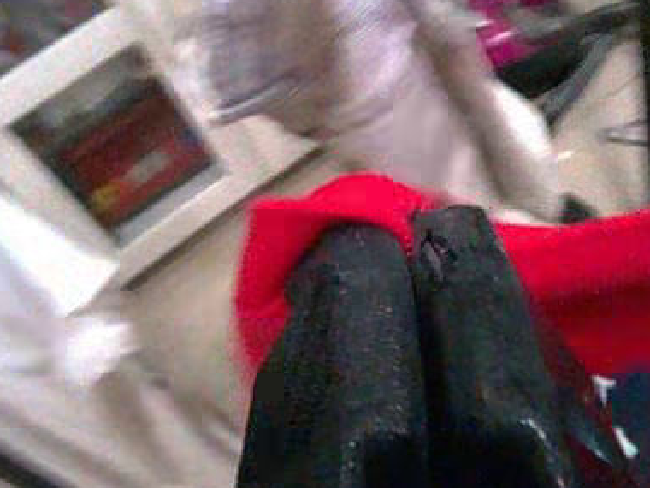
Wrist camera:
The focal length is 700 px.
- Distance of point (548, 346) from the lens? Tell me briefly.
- Around 2.7 in.
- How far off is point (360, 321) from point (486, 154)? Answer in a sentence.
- I get 16.1 in.
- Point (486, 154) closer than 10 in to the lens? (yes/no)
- No
